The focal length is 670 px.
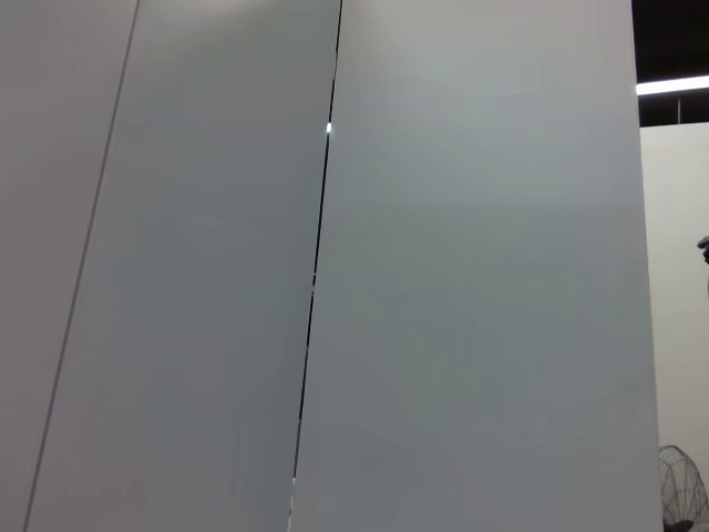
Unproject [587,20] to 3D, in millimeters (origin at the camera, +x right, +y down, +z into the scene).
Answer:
(307, -318, 871)

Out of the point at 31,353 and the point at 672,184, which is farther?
the point at 672,184

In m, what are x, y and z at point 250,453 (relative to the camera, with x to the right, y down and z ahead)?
(-0.099, 0.190, 0.696)

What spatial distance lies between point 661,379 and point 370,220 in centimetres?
171.0

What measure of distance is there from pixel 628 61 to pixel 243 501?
0.687 m

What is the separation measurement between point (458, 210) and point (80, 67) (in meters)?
0.501

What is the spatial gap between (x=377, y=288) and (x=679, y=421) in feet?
5.621

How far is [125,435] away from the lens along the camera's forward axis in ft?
1.674

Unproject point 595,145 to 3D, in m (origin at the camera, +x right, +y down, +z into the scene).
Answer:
(0.299, -0.149, 0.821)

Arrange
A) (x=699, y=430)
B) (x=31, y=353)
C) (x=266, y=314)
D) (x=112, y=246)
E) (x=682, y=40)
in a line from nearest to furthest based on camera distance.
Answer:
1. (x=31, y=353)
2. (x=112, y=246)
3. (x=266, y=314)
4. (x=699, y=430)
5. (x=682, y=40)

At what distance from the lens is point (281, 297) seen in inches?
30.30

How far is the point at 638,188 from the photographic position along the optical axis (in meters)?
0.792

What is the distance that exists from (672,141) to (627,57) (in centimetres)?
164.5

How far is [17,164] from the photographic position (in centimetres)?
41.3

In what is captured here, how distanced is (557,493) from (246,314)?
1.238ft

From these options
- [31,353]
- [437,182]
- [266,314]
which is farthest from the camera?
[437,182]

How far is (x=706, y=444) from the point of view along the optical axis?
2.107 meters

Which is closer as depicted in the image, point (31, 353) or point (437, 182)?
point (31, 353)

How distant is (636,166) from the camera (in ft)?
2.629

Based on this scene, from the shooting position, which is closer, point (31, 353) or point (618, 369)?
point (31, 353)

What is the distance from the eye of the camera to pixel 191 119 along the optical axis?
59.3 cm

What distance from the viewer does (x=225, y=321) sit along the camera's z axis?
0.648 meters

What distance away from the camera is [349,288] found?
2.798 ft
